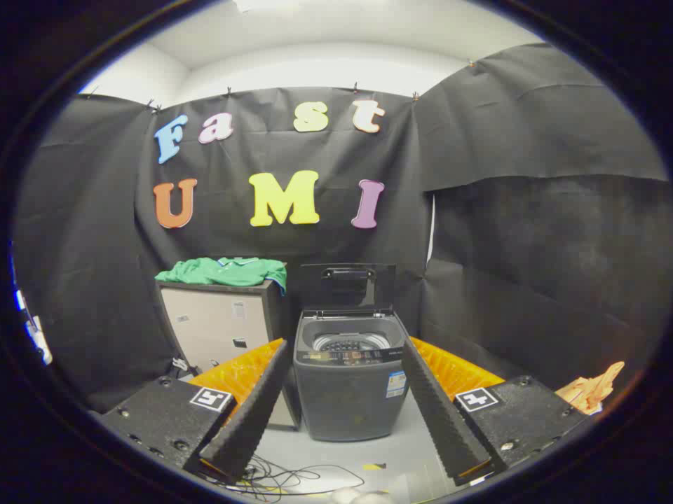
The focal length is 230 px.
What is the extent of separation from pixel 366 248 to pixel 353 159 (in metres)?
0.560

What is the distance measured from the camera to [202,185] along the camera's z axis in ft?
3.384

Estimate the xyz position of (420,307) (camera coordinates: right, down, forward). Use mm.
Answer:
(479, 368, 1201)

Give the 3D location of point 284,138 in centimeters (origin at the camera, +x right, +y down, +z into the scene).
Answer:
(-28.5, -69.4, 104.3)

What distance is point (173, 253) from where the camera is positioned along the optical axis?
3.496 ft

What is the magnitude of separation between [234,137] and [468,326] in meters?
1.603

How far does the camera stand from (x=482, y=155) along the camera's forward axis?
2.084ft

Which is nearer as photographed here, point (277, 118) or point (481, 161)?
point (481, 161)

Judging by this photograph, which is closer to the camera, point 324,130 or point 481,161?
point 481,161

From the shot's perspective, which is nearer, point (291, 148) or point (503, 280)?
point (503, 280)

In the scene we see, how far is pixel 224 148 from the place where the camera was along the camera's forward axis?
1006 mm

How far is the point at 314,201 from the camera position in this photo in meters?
1.137

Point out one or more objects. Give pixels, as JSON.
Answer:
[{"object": "pale grey floor", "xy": [385, 448]}, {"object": "crumpled orange cloth", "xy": [593, 389]}, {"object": "round metal drum", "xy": [347, 342]}, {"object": "dark grey top-loading washing machine", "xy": [350, 393]}, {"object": "collar", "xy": [244, 261]}]

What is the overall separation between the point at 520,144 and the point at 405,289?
40.79 inches

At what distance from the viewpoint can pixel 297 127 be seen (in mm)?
1034

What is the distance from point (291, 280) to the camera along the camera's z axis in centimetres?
120.5

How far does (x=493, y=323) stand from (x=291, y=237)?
1.049 meters

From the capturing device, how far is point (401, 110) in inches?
41.57
